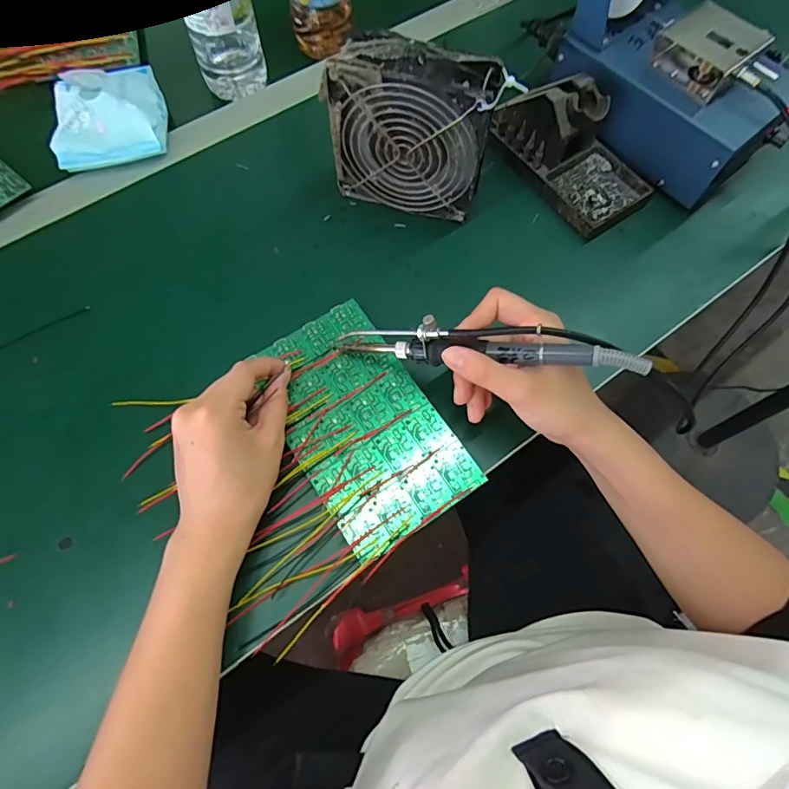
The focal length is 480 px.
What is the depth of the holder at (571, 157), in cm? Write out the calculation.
Edge pixels: (530, 90), (617, 223)
Real size parallel to the image plane ≈ 13.9 cm
Size in pixels = √((617 − 530)² + (223 − 90)²) = 159 px
Distance from the camera = focal length × real size / size in pixels = 480 × 13.9 / 159 = 42.0 cm
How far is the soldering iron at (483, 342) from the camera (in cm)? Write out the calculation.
Edge pixels: (336, 340), (653, 362)
Real size parallel to the image plane ≈ 20.7 cm
Size in pixels = √((653 − 336)² + (362 − 340)²) = 318 px
Distance from the camera = focal length × real size / size in pixels = 480 × 20.7 / 318 = 31.2 cm
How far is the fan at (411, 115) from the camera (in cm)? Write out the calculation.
Edge pixels: (343, 45), (525, 91)
Real size parallel to the image plane ≈ 14.9 cm
Size in pixels = √((525 − 343)² + (91 − 45)²) = 188 px
Distance from the camera = focal length × real size / size in pixels = 480 × 14.9 / 188 = 38.0 cm
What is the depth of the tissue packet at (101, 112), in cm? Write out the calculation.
Edge pixels: (56, 119), (168, 119)
Real size parallel to the image plane ≈ 10.4 cm
Size in pixels = 168 − 56 = 112 px
Distance from the camera = focal length × real size / size in pixels = 480 × 10.4 / 112 = 44.6 cm
